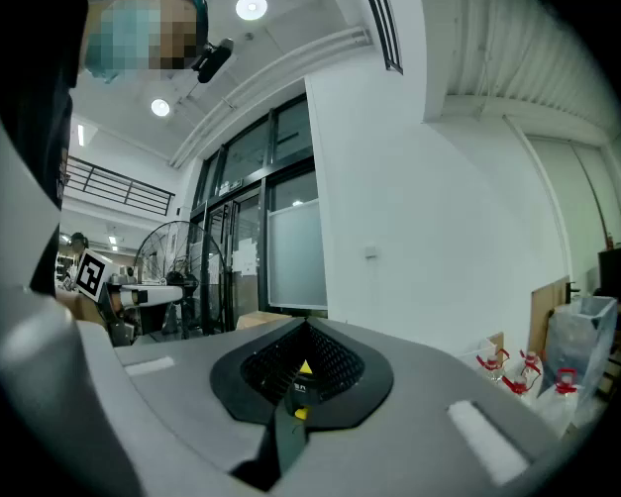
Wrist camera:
The surface at [210, 163] is how far from the camera?
Answer: About 10.9 ft.
In this picture, how far from the camera is the surface at [288, 270]?
Answer: Roughly 5.7 ft from the viewpoint.
Give me the range from the camera to the surface at [314, 220].
Answer: Maybe 5.5 ft.
When you look at this picture and think about how far things are from the camera, which would you say is nearer, the surface at [220, 208] or the surface at [288, 301]?
Answer: The surface at [288, 301] is closer.
Depth to the surface at [242, 112], please.
Answer: 7.9 ft, roughly.
What's the depth to the surface at [312, 256]?
Answer: Somewhere near 5.4 ft.
Taking depth into account, what's the distance between the surface at [288, 270] and the surface at [312, 256]?
Answer: 1.1 ft
